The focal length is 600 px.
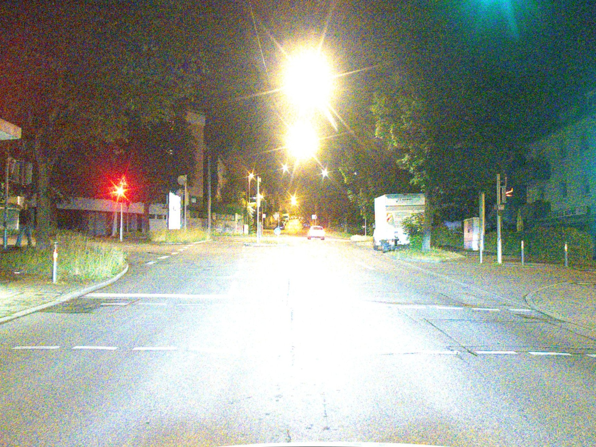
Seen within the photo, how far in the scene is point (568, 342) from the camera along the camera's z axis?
8120 millimetres

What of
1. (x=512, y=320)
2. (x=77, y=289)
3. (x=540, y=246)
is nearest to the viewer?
(x=512, y=320)

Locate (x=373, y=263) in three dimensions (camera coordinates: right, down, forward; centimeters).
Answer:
(307, 155, 2433)

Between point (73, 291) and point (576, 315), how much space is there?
31.9 ft

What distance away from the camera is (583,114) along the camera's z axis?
3745 centimetres

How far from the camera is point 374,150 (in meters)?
42.8

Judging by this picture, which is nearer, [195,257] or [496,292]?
[496,292]

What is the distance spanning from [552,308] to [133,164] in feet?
138

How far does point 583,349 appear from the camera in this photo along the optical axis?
7.61 m

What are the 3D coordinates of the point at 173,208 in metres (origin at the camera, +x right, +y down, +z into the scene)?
(-11.79, -1.40, 57.03)

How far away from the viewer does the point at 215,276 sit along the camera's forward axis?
17130 millimetres

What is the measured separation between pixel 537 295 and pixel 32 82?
13637 millimetres

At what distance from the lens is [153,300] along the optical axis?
474 inches

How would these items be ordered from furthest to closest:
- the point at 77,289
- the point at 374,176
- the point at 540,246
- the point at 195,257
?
1. the point at 374,176
2. the point at 540,246
3. the point at 195,257
4. the point at 77,289

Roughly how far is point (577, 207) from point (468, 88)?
743 inches

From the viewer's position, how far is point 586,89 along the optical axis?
39.0 meters

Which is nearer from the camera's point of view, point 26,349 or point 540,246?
point 26,349

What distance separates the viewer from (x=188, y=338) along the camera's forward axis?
8.02 metres

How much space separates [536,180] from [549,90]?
20.5 metres

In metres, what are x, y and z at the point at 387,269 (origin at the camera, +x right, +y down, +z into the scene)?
(3.20, 1.55, 21.33)

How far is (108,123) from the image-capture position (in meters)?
21.0

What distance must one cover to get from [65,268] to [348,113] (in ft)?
98.8

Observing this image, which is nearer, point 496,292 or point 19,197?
point 496,292
